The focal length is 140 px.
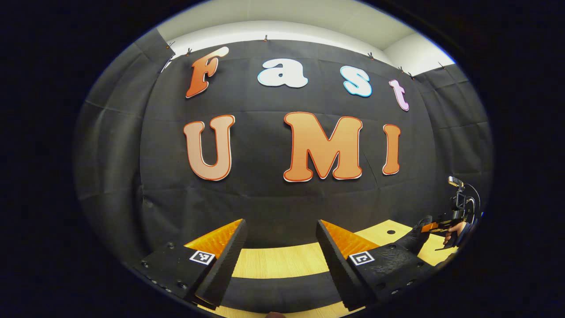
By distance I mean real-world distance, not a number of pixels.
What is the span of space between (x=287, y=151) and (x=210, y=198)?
1.400 ft

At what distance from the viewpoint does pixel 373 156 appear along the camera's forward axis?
2.059ft

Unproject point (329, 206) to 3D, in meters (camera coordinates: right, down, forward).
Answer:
(0.229, 0.239, 0.612)

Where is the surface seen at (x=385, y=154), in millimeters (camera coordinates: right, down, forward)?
(572, -43, 624)

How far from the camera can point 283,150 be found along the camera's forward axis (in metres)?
0.583

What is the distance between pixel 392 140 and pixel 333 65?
1.936 feet

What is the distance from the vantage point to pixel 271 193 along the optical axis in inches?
23.14

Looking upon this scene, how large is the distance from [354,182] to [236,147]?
576 mm

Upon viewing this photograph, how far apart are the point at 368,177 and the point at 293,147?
43.6 cm

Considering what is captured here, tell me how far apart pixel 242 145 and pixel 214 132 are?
0.155m

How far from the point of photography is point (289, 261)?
1.578 ft

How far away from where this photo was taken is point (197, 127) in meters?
0.563

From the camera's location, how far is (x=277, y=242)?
1.980 feet

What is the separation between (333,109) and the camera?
60.4cm

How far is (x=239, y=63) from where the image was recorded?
549 millimetres

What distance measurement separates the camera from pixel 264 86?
1.872 ft

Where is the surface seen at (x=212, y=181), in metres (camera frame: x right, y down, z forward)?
(-0.314, 0.103, 0.579)

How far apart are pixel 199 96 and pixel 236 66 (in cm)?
25.8
